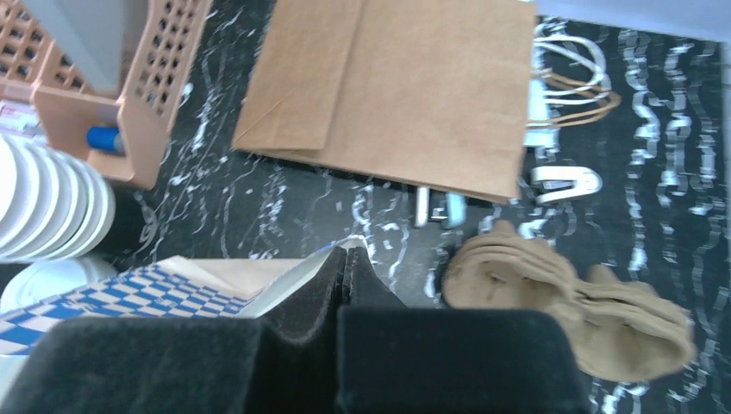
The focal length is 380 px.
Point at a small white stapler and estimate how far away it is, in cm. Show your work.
Position in the image: (567, 183)
Opposite edges: (566, 166), (566, 200)
Apparent span = 200 - 166 = 34 px
True span: about 3.9 cm
Depth = focal length * true span / apparent span = 380 * 3.9 / 34 = 43.6 cm
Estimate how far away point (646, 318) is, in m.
0.309
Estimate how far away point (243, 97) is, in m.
0.443
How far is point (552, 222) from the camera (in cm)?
42.8
